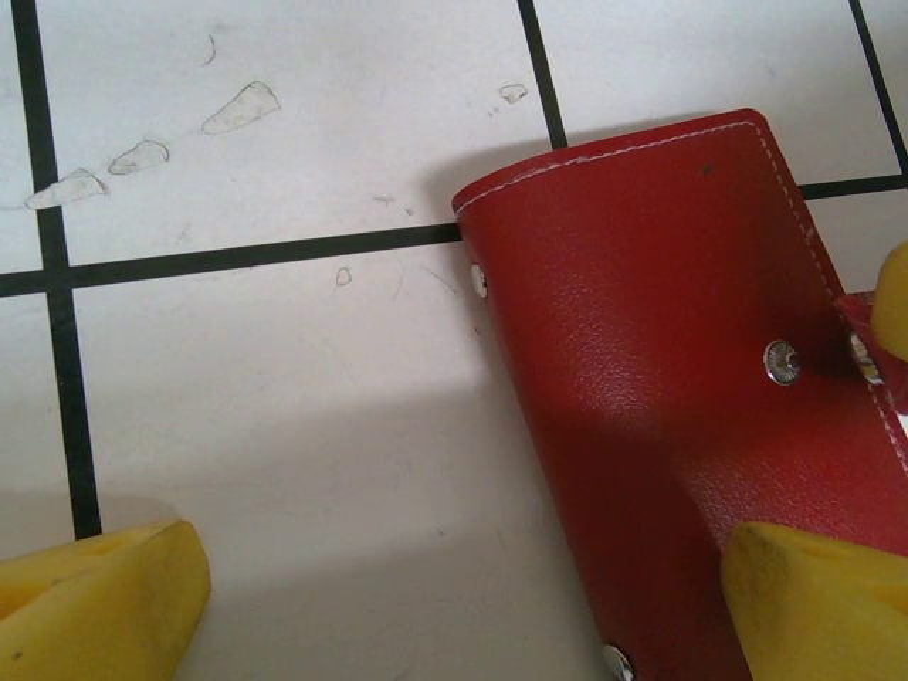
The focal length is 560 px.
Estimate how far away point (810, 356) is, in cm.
10.8
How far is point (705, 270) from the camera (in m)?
0.106
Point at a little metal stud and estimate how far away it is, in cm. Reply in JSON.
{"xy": [778, 363], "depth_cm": 10.5}
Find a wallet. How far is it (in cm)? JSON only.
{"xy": [667, 383], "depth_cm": 10.0}
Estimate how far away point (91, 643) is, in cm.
6.9
